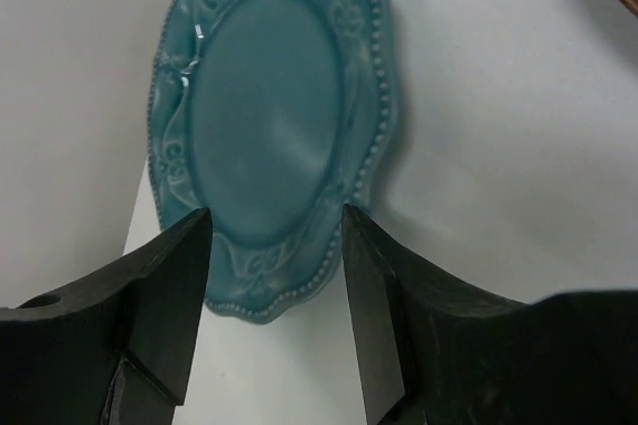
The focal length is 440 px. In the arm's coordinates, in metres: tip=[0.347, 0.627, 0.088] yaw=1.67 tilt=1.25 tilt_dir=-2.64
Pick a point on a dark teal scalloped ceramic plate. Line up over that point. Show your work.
Dark teal scalloped ceramic plate: at (268, 122)
Going straight down, the gripper lands at: (337, 219)
Gap right in the image ~ -0.057 m
Gap up in the image ~ 0.052 m
Image right, in the arm's axes = (cos(yaw), sin(yaw)) = (cos(1.67), sin(1.67)) = (-0.099, 0.995)
Image up, in the arm's axes = (-sin(yaw), cos(yaw)) = (-0.995, -0.099)
Move = gap right * image right + gap up * image up = -0.057 * (-0.099, 0.995) + 0.052 * (-0.995, -0.099) = (-0.046, -0.062) m
Target = tip + move = (0.347, 0.627) + (-0.046, -0.062) = (0.301, 0.565) m
Distance to move = sqrt((-0.046)**2 + (-0.062)**2) = 0.077 m
Already lined up (within 0.02 m)? 0.077 >= 0.02, so no
